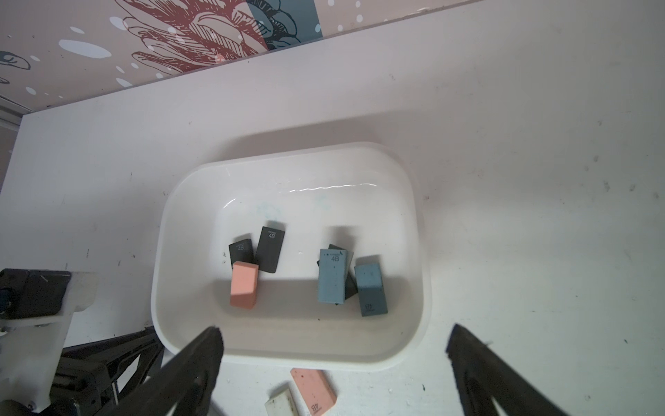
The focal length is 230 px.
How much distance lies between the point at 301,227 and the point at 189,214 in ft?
0.401

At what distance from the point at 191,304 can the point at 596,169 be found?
41.2cm

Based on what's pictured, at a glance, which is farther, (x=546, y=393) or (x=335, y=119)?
(x=335, y=119)

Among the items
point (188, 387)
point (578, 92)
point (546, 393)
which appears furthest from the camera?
point (578, 92)

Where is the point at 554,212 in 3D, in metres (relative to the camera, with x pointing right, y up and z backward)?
(0.203, -0.006, -0.214)

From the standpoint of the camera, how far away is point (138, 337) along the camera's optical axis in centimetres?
25.5

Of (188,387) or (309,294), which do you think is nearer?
(188,387)

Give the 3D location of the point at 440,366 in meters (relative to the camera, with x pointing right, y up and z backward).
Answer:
(0.096, -0.135, -0.209)

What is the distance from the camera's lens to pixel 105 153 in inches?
14.52

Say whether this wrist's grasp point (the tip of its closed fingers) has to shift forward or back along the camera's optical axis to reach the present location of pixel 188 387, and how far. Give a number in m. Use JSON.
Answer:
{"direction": "back", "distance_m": 0.019}

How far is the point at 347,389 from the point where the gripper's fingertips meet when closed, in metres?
0.170

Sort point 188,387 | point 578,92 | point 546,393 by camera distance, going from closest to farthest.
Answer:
point 188,387 → point 546,393 → point 578,92

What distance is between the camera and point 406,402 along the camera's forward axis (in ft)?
0.688

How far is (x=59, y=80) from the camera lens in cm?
41.4

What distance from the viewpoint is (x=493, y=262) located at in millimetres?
216

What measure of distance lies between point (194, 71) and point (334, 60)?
0.836 ft

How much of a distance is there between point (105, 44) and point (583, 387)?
0.684 metres

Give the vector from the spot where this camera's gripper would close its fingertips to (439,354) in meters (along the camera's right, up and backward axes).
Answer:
(0.095, -0.075, -0.116)

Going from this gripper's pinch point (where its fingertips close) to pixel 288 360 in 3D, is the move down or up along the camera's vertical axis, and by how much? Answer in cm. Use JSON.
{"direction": "down", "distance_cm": 5.8}

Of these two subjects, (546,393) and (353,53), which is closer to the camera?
(546,393)

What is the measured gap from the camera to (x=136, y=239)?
1.046 feet

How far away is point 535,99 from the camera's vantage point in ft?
0.783

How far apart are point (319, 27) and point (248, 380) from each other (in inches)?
16.82

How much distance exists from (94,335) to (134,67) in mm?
385

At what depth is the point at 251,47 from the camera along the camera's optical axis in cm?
36.4

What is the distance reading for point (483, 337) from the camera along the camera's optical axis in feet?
0.677

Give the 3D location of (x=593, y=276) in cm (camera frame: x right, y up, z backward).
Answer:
(22.1, -5.6, -19.8)
